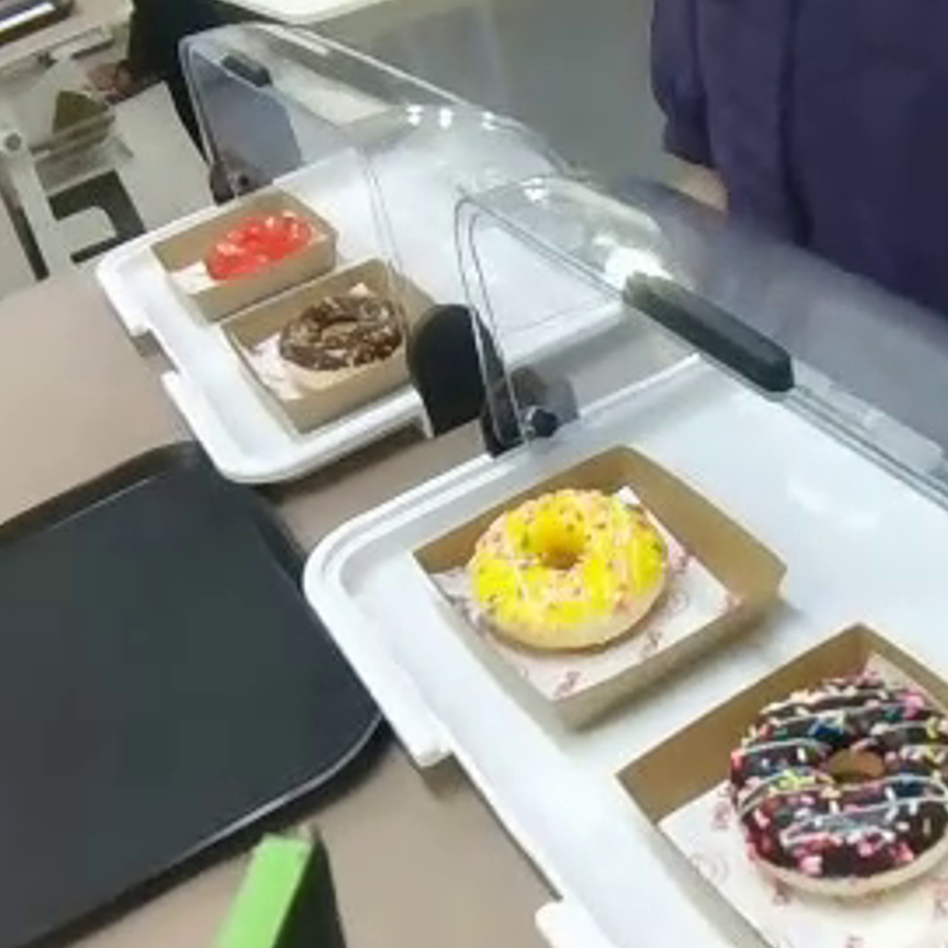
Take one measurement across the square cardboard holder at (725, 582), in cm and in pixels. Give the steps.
Physical span ≈ 13.5 cm
Opposite edges: (478, 652), (718, 509)
Span in pixels = √((718 - 478)² + (652 - 509)²) = 279 px
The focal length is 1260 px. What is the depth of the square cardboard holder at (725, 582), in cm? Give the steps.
Distance = focal length · physical span / span in pixels = 1260 · 13.5 / 279 = 61.0 cm
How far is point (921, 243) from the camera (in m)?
0.692
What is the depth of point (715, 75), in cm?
76.0
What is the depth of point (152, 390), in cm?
87.1
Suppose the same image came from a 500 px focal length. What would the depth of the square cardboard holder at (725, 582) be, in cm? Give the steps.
Distance = focal length · physical span / span in pixels = 500 · 13.5 / 279 = 24.2 cm
